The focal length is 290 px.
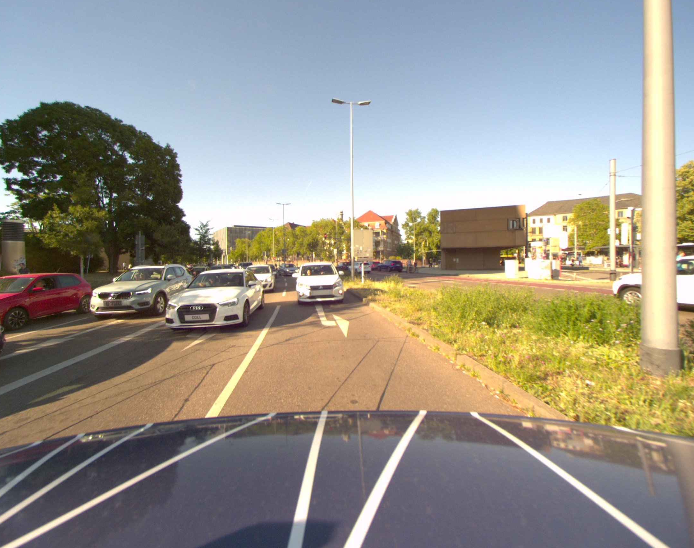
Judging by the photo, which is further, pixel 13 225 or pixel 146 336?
pixel 13 225

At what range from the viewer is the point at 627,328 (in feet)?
15.8

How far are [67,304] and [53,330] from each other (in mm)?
1604

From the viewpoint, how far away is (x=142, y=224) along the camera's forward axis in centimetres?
2845

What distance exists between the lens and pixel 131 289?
8.23 m

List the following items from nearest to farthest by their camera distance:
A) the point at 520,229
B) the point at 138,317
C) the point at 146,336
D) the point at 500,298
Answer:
the point at 146,336, the point at 500,298, the point at 138,317, the point at 520,229

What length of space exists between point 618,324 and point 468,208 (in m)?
34.5

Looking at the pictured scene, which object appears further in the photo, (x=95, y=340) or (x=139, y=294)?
(x=139, y=294)

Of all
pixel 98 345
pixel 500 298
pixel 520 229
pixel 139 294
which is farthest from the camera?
pixel 520 229

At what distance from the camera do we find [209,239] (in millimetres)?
35333

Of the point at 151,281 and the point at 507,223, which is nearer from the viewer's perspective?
the point at 151,281

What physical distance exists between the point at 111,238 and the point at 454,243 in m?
39.1

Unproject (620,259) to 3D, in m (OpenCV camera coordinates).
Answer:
(35.13, -2.00, 40.55)

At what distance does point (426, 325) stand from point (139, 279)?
9.84 metres

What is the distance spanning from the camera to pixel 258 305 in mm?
8464

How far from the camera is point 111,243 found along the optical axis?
29294mm

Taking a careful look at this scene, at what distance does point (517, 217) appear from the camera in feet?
114

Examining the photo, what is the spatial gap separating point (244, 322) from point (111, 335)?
11.6 ft

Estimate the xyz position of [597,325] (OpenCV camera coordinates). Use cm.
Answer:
(439, 89, 553)

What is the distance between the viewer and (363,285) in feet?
54.7

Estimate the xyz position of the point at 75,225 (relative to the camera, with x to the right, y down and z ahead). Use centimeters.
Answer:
(-1263, -222, 1250)

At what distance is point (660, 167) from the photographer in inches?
140

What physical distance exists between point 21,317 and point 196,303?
562 cm
